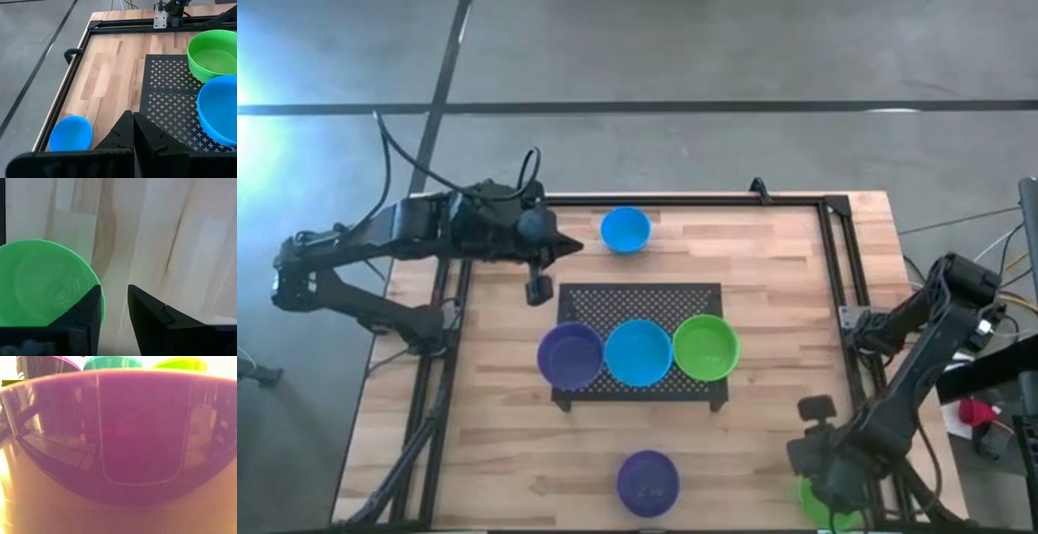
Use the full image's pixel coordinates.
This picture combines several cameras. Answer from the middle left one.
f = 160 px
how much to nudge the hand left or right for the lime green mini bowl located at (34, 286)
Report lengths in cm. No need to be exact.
left by 9 centimetres

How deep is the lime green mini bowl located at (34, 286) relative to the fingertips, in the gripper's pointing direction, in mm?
66 millimetres

